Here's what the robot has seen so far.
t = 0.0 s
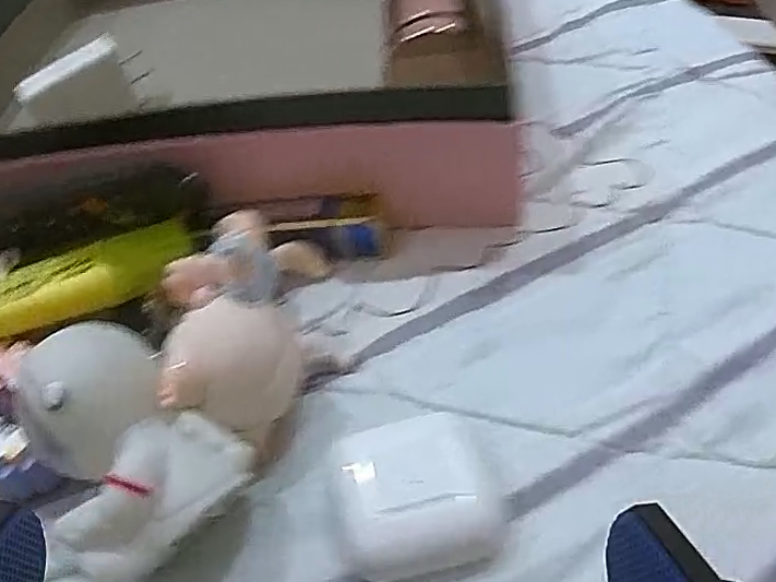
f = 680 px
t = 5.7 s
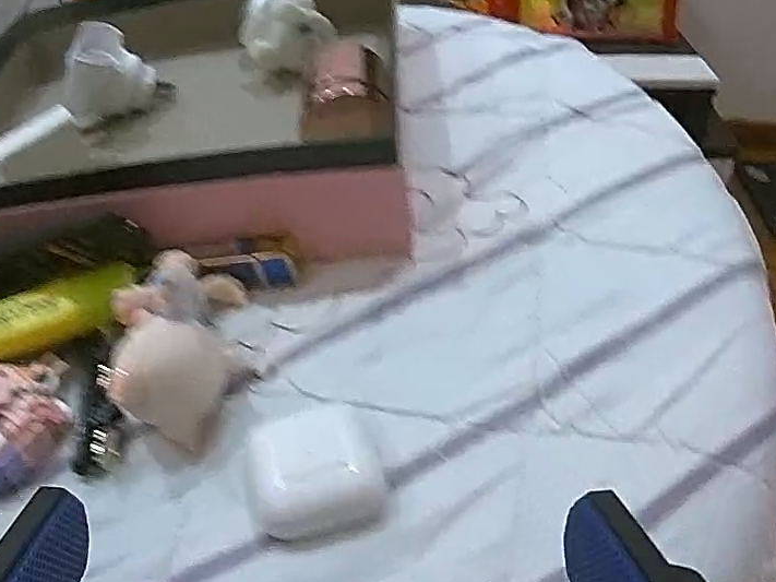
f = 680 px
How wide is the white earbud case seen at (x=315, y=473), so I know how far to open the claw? Around 4.3 cm
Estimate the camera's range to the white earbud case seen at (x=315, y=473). Around 20.5 cm
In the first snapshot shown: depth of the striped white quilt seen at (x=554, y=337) Around 20.4 cm
